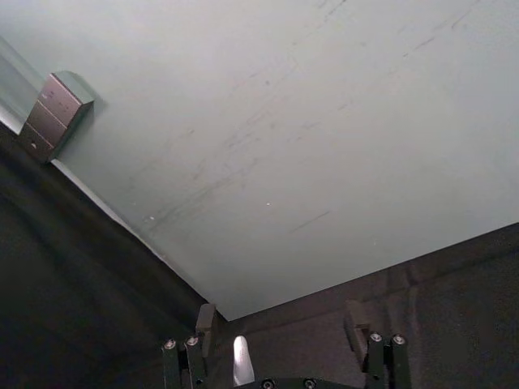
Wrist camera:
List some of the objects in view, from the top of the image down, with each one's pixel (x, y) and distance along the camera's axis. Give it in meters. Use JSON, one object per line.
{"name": "brown metal block", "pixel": [54, 96], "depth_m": 0.704}
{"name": "brown metal block", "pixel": [40, 119], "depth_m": 0.754}
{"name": "brown metal block", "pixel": [30, 139], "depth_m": 0.801}
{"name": "black cloth", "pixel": [81, 297], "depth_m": 0.848}
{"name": "black cloth", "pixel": [456, 307], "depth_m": 0.285}

